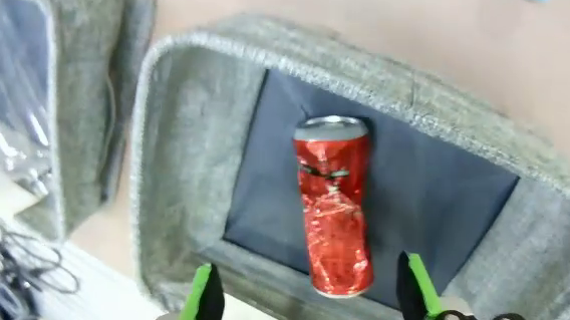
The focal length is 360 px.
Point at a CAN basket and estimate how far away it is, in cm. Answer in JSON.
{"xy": [178, 61], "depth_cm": 18.6}
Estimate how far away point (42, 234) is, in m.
0.277
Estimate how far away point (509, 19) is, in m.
0.207
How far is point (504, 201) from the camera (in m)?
0.254
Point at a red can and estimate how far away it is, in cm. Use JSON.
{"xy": [332, 217], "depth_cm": 24.6}
